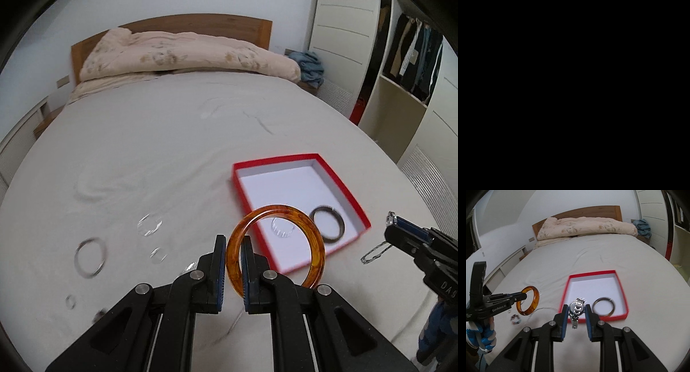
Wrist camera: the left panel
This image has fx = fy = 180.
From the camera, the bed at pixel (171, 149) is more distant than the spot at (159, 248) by six inches.
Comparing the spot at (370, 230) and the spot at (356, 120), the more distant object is the spot at (356, 120).
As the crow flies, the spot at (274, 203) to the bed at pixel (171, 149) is ten inches.
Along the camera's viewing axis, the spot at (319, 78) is fifty inches out.
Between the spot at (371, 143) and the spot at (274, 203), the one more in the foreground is the spot at (274, 203).
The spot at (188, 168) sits fourteen inches from the camera.
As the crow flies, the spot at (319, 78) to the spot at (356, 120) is twenty-one inches.
